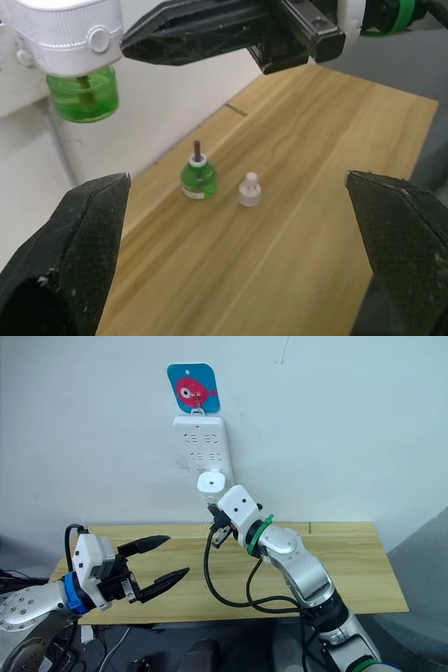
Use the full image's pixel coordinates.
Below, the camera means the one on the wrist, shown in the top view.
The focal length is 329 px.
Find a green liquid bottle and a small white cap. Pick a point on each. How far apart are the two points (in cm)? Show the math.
Green liquid bottle: at (82, 97), depth ≈ 20.1 cm
Small white cap: at (249, 192), depth ≈ 38.3 cm
Gap in the image plane ≈ 14.5 cm
Depth gap = 38.3 - 20.1 = 18.2 cm
Straight-line distance = sqrt(gap in the image plane^2 + depth gap^2) = sqrt(14.5^2 + 18.2^2) = 23.3 cm
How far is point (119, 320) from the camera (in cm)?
29.4
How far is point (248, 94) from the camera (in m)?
0.567
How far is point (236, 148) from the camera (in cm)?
46.4
